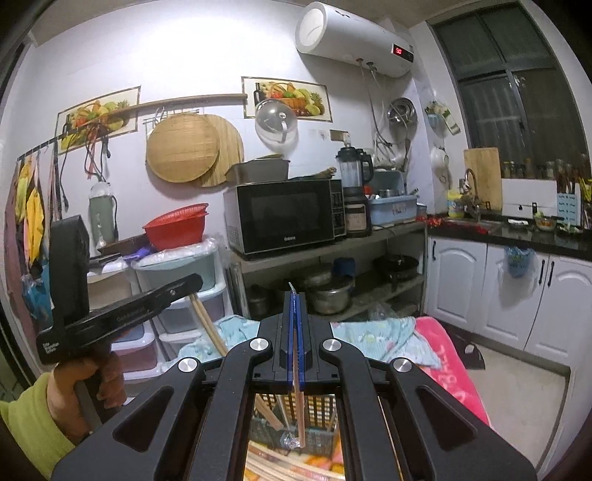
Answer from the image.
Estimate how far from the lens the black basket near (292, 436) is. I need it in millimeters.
Close to 270 mm.
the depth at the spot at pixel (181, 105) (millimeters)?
About 936 mm from the camera.
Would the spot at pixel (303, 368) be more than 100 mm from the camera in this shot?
no
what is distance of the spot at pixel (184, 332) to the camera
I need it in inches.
Looks like 31.8 in.
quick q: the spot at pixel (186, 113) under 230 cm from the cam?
yes
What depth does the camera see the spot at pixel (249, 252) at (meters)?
Estimated at 0.840 m.
